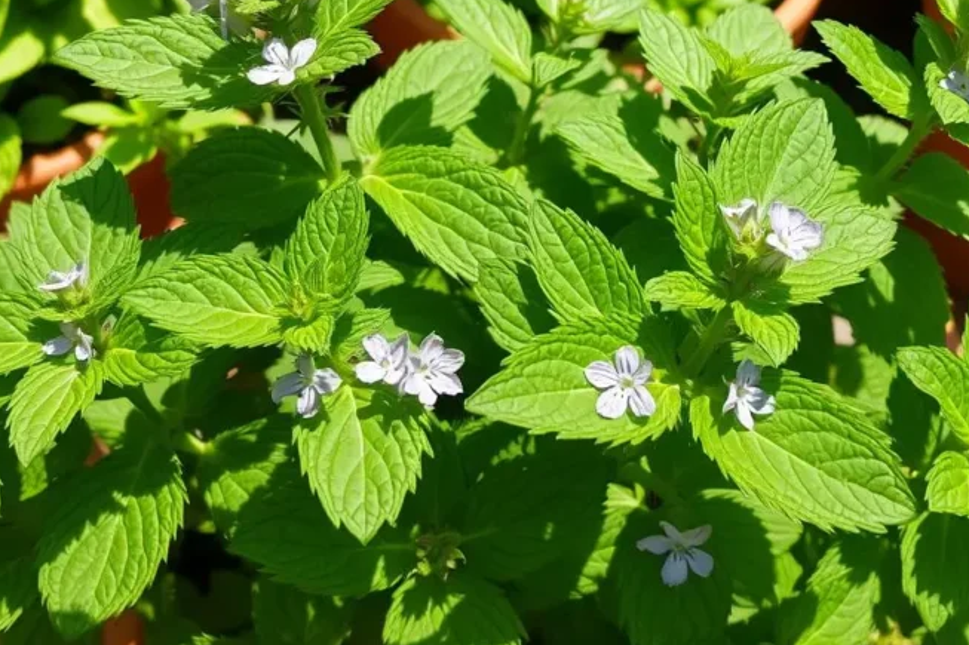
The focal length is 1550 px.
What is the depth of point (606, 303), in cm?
44.4
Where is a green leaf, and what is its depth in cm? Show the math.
Location: (809, 458)
Opposite edges: (690, 408), (914, 504)
Size in the image = √((914 − 690)² + (504 − 408)²) = 244 px
Actual size ≈ 6.8 cm
Distance = focal length × actual size ÷ size in the image = 1550 × 6.8 ÷ 244 = 43.2 cm
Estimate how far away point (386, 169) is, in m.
0.49
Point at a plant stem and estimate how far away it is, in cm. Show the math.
Location: (318, 128)
Opposite edges: (303, 85), (337, 181)
Size in the image = √((337 − 303)² + (181 − 85)²) = 102 px
Actual size ≈ 3.1 cm
Distance = focal length × actual size ÷ size in the image = 1550 × 3.1 ÷ 102 = 47.1 cm
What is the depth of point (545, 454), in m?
0.48
